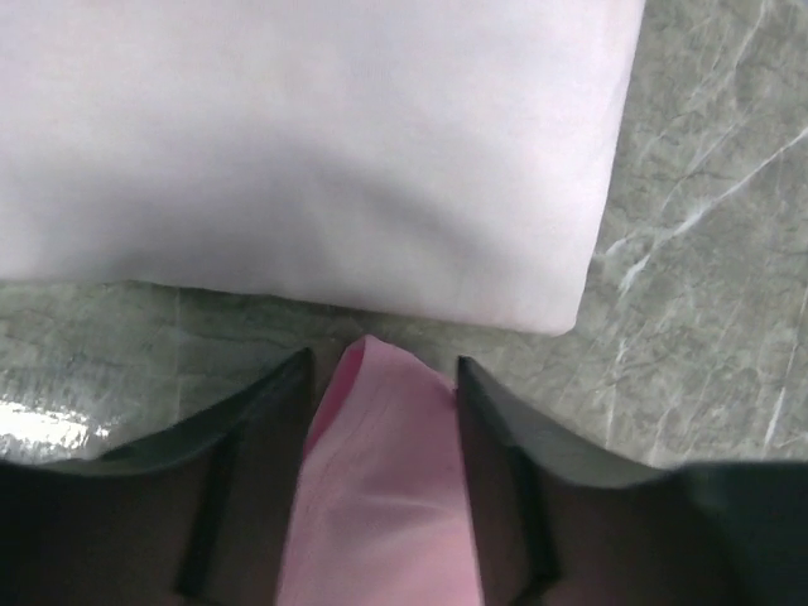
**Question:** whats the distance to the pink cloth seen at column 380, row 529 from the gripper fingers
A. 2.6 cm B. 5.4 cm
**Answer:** B. 5.4 cm

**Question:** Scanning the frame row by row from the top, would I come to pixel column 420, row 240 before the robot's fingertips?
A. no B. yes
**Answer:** B. yes

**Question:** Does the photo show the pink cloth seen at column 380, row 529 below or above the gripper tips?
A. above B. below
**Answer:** B. below

